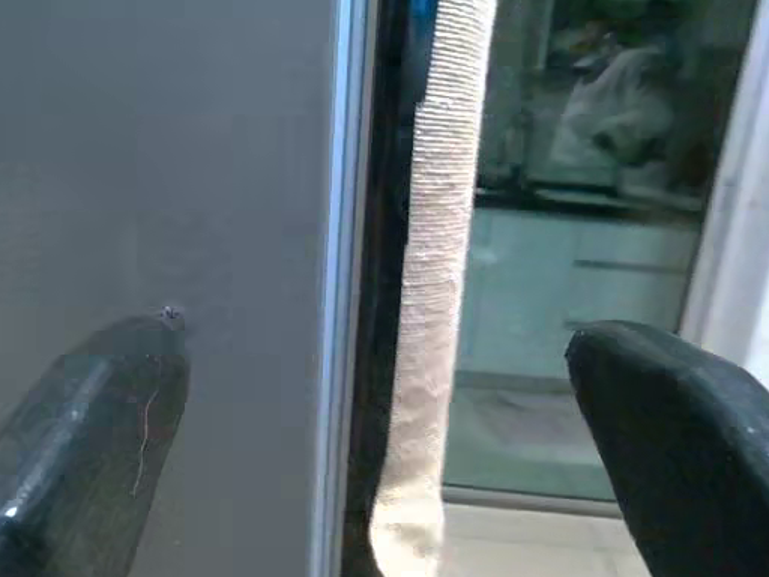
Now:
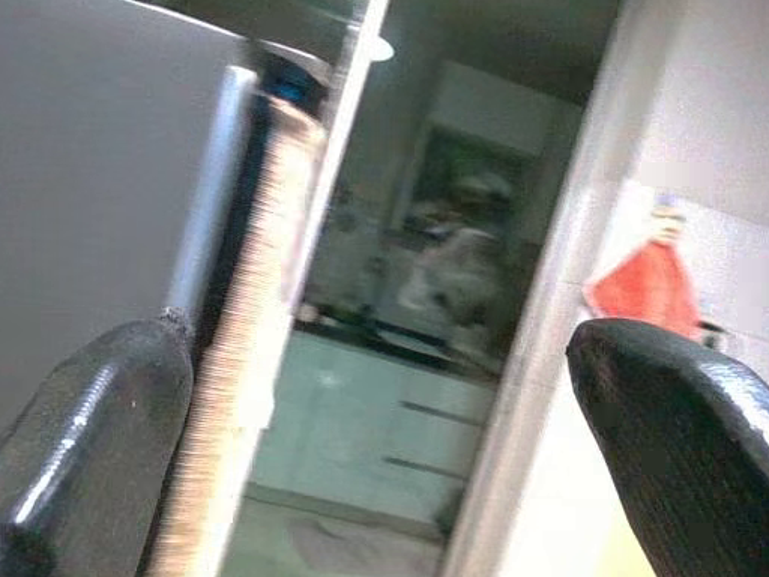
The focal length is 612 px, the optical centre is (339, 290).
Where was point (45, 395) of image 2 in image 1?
on the gripper
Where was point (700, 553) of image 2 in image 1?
on the gripper
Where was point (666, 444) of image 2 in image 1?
on the gripper
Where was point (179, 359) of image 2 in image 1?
on the gripper
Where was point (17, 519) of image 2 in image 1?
on the gripper
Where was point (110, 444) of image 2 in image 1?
on the gripper
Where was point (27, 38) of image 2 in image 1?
out of view
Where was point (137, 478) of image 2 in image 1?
on the gripper
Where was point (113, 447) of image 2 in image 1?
on the gripper
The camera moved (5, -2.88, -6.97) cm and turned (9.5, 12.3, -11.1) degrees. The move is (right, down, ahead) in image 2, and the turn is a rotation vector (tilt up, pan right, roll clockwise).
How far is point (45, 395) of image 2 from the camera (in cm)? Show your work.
In image 1: it moves with the camera, so can't triangulate
Depth ≈ 7.2 cm
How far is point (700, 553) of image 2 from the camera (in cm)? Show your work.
In image 1: it moves with the camera, so can't triangulate
Depth ≈ 6.9 cm
